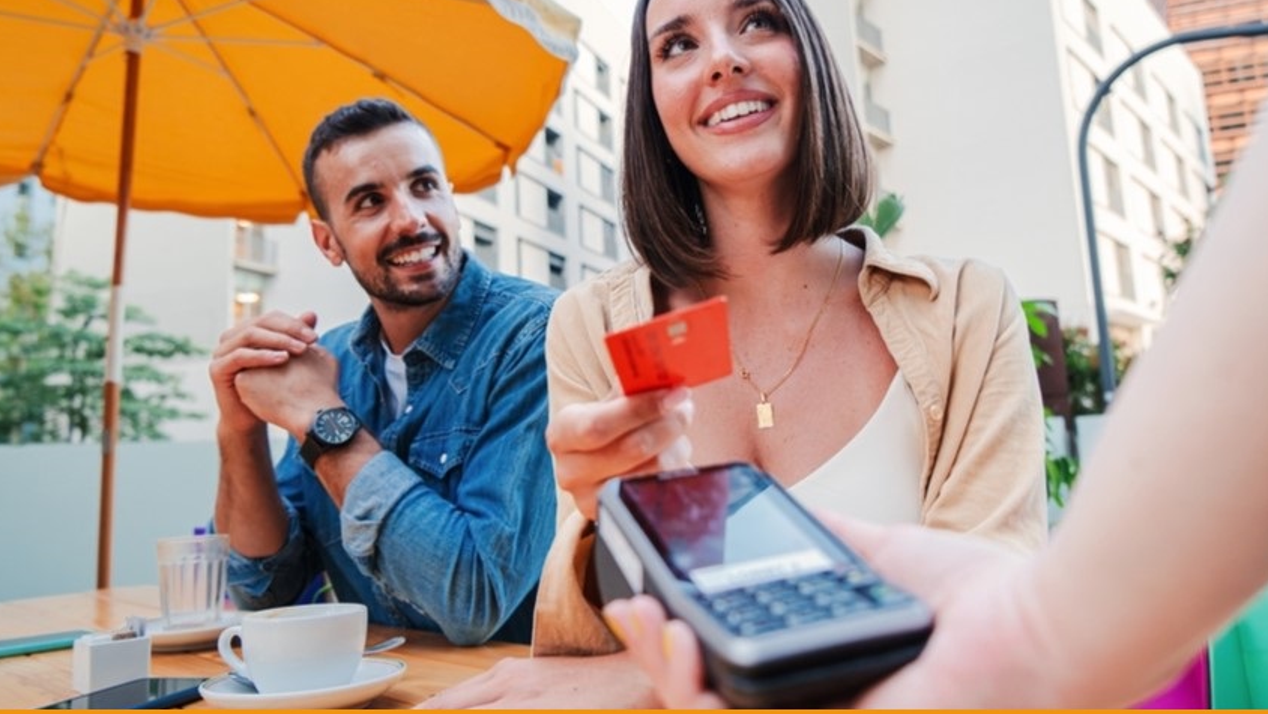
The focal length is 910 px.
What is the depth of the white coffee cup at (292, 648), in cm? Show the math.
Edge pixels: (219, 653), (366, 638)
Actual size ~ 15.0 cm
Size in pixels = sqrt((366 - 219)**2 + (653 - 638)**2) = 148 px
Distance = focal length * actual size / size in pixels = 910 * 15.0 / 148 = 92.2 cm
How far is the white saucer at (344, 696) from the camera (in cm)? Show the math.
Edge pixels: (202, 700), (405, 674)
Actual size ~ 20.1 cm
Size in pixels = sqrt((405 - 202)**2 + (700 - 674)**2) = 205 px
Distance = focal length * actual size / size in pixels = 910 * 20.1 / 205 = 89.2 cm
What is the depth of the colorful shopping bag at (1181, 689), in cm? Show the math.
Edge pixels: (1134, 706), (1210, 705)
Actual size ~ 7.5 cm
Size in pixels = sqrt((1210 - 1134)**2 + (706 - 705)**2) = 76 px
Distance = focal length * actual size / size in pixels = 910 * 7.5 / 76 = 89.8 cm
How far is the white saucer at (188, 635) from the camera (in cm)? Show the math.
Edge pixels: (148, 632), (239, 621)
Actual size ~ 12.8 cm
Size in pixels = sqrt((239 - 148)**2 + (632 - 621)**2) = 92 px
Distance = focal length * actual size / size in pixels = 910 * 12.8 / 92 = 126.6 cm
